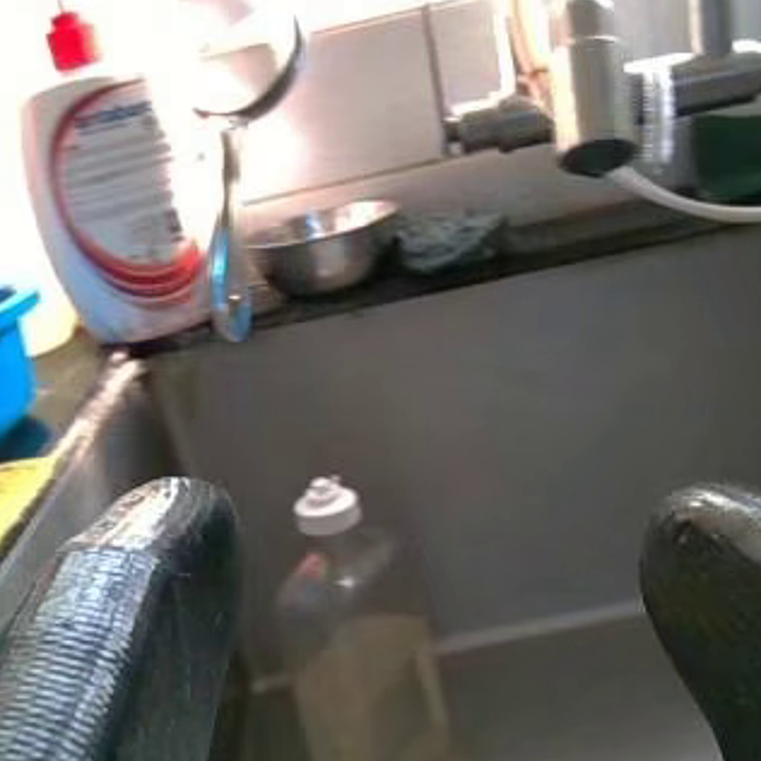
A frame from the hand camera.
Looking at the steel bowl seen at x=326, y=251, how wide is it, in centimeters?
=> 7.3
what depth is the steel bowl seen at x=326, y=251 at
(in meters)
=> 0.498
